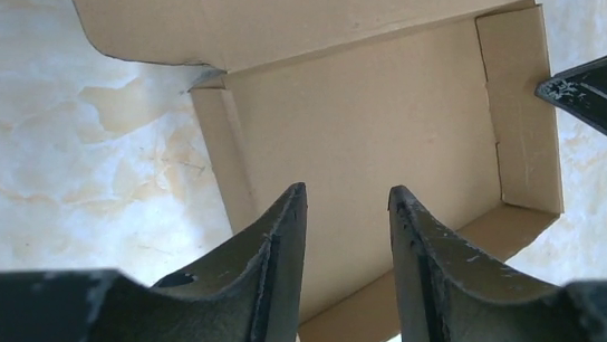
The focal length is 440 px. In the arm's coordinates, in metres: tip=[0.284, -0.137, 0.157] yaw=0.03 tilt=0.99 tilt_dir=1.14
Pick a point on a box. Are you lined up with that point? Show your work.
Box: at (368, 16)
Going straight down, the gripper lands at: (257, 173)
Gap right in the picture ≈ 0.064 m
Gap up in the picture ≈ 0.087 m
Picture right, in the arm's axes = (cos(yaw), sin(yaw)) = (cos(0.03), sin(0.03)) = (1.000, 0.030)
Picture up, in the arm's axes = (-sin(yaw), cos(yaw)) = (-0.030, 1.000)
Move = gap right × picture right + gap up × picture up = 0.064 × (1.000, 0.030) + 0.087 × (-0.030, 1.000) = (0.061, 0.089) m
New position = tip + move = (0.284, -0.137) + (0.061, 0.089) = (0.345, -0.048) m
Distance to move = √(0.061² + 0.089²) = 0.108 m
Lined up (within 0.02 m)? 0.108 ≥ 0.02, so no
